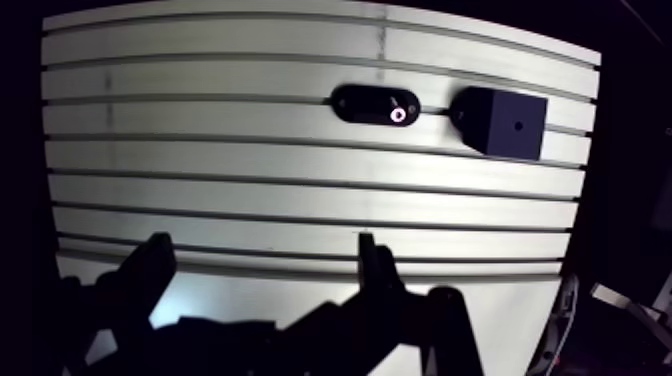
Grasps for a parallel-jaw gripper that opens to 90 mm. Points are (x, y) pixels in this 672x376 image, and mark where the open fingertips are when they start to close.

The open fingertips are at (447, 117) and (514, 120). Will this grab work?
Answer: No

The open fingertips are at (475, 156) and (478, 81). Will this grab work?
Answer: Yes

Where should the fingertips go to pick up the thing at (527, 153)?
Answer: [[493, 158], [502, 84]]

